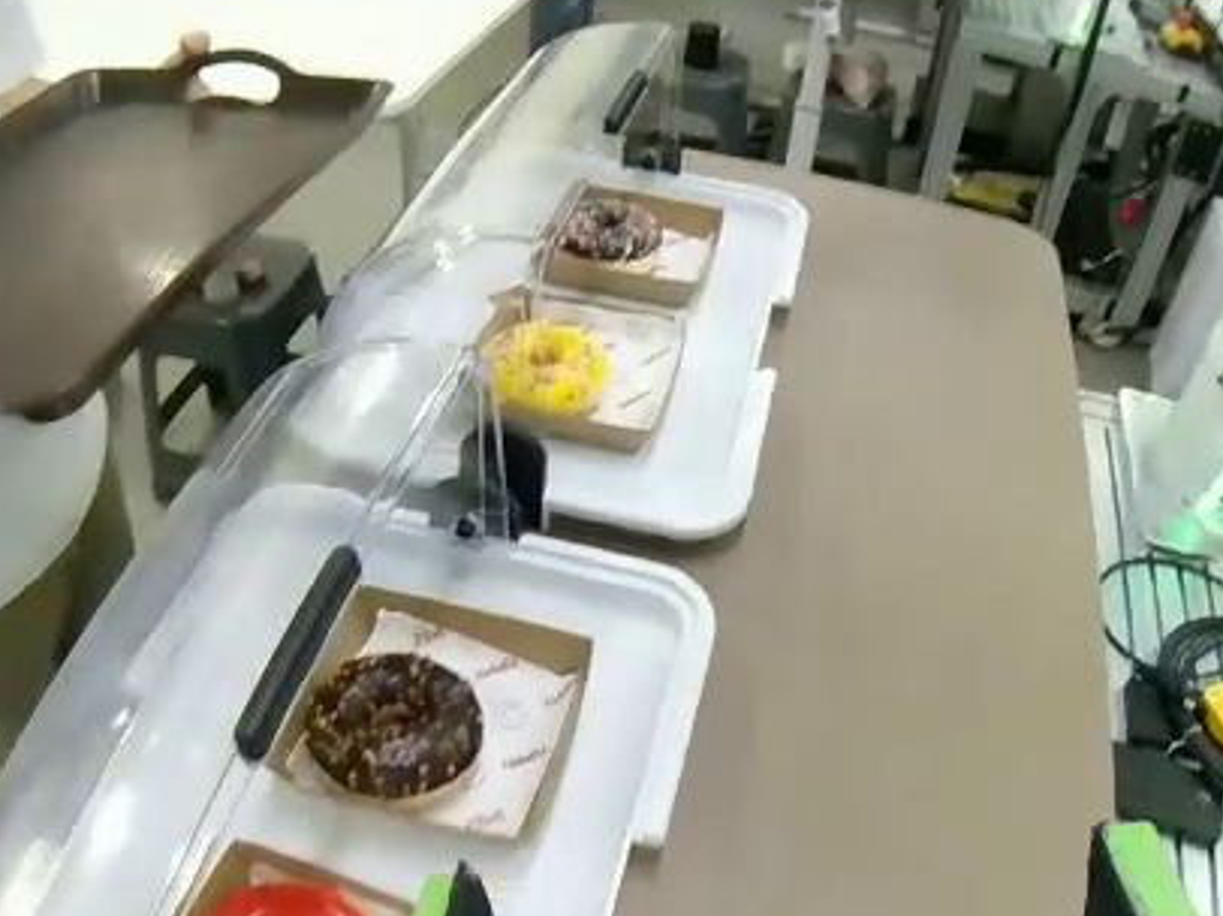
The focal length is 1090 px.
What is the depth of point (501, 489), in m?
0.602
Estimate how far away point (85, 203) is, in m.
0.556
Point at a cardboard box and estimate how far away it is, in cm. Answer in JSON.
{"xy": [661, 278], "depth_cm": 84.2}
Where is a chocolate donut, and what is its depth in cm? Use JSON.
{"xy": [393, 724], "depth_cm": 54.3}
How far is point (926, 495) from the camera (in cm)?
76.0
